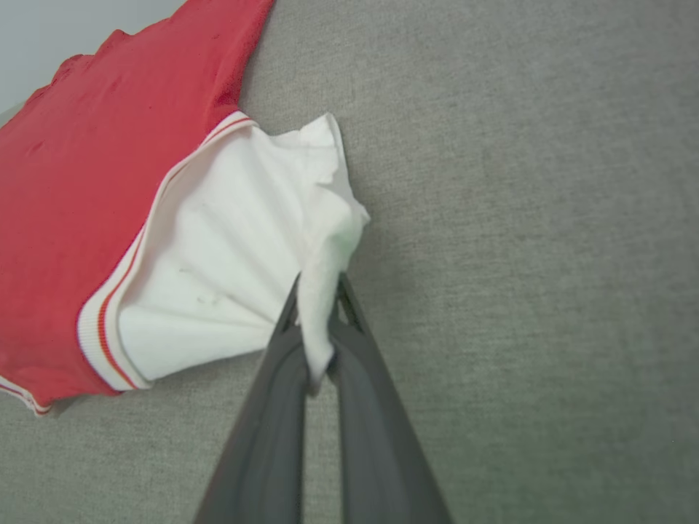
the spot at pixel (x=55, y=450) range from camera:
15 centimeters
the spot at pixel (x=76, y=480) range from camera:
15 centimeters
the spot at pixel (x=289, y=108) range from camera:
19 centimeters
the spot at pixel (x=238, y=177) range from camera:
16 centimeters
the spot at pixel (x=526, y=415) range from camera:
11 centimeters
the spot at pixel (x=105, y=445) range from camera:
15 centimeters
